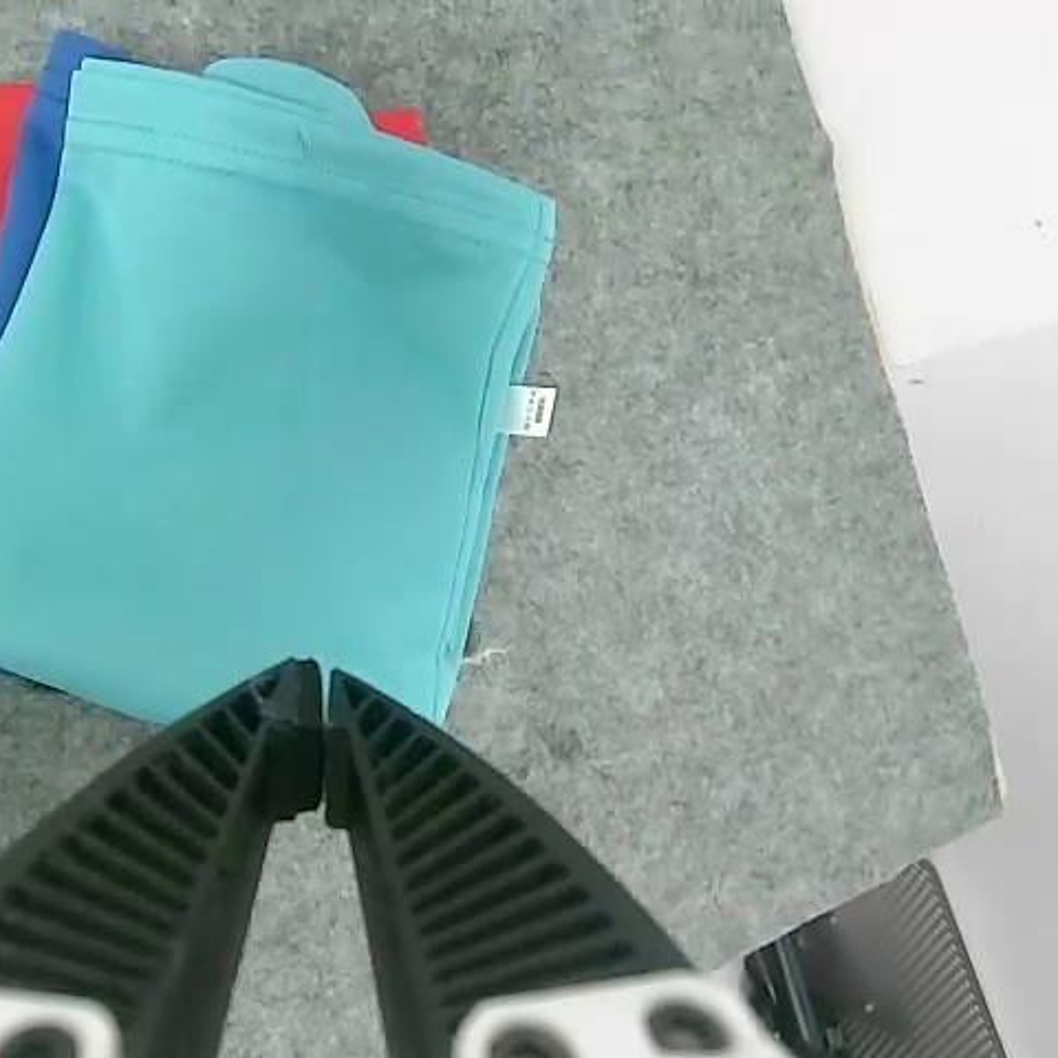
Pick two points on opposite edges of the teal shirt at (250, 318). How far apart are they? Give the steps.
True size ≈ 17.1 cm
Edges: (138, 718), (319, 73)
Apparent size = √((319 − 138)² + (718 − 73)²) = 670 px
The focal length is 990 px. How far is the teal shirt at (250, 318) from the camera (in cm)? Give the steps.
Depth = focal length × true size ÷ apparent size = 990 × 17.1 ÷ 670 = 25.3 cm
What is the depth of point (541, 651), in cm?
36.3
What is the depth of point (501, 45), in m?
0.372
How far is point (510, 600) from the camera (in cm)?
35.9
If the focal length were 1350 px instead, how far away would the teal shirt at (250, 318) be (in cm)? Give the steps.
Depth = focal length × true size ÷ apparent size = 1350 × 17.1 ÷ 670 = 34.5 cm
